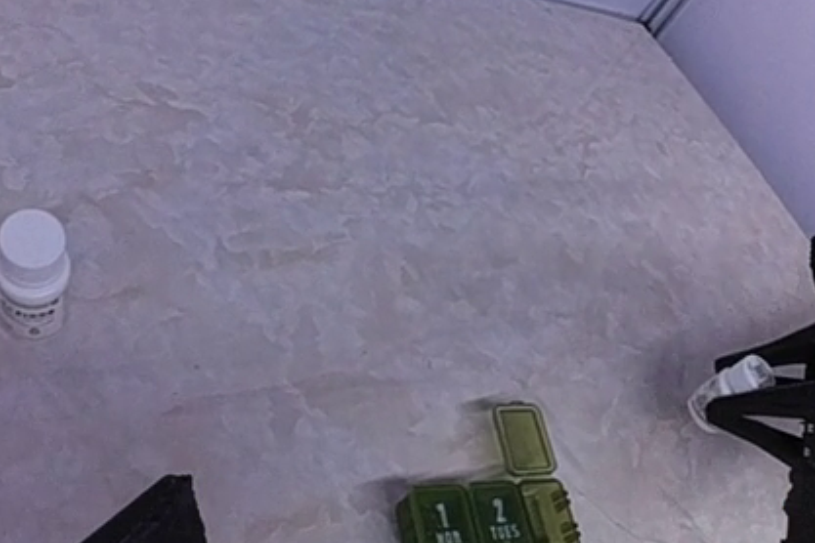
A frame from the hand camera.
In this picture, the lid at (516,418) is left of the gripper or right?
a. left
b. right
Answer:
b.
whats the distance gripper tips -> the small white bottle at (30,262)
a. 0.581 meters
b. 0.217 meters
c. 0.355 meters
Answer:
b.
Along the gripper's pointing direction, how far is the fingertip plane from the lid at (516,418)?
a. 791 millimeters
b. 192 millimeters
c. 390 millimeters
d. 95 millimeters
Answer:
b.
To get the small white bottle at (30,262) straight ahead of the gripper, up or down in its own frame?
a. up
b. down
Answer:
b.
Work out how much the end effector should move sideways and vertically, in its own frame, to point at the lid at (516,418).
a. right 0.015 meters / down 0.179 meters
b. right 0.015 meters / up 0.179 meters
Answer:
a.
